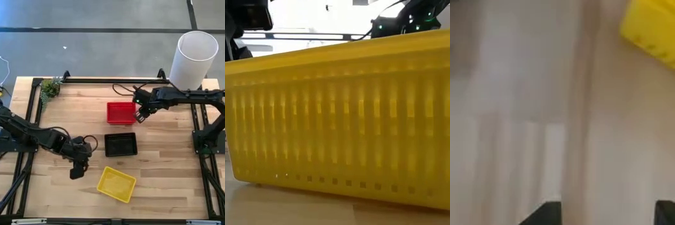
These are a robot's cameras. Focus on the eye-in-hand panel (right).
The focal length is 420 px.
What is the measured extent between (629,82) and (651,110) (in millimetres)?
18

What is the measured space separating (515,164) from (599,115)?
4.8cm

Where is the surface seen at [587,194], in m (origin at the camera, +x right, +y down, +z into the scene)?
(0.012, 0.039, 0.197)

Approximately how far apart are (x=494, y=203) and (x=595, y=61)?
86 mm

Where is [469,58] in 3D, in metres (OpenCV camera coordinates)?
(-0.043, -0.025, 0.199)

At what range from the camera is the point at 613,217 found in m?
0.197

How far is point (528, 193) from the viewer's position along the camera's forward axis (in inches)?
7.52

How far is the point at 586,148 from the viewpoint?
20.2cm

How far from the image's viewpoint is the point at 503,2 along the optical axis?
8.25 inches

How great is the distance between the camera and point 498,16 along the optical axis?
0.680ft

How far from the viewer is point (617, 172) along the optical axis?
0.664 ft

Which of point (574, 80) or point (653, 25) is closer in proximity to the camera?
point (653, 25)

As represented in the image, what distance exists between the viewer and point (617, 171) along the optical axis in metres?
0.203

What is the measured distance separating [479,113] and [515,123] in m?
0.017

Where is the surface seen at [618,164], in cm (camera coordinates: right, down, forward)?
(2.8, 2.6, 20.4)

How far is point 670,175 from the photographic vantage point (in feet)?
0.684

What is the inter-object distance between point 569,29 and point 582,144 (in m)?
0.058

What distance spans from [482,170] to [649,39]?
0.099 metres

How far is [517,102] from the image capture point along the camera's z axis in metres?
0.200
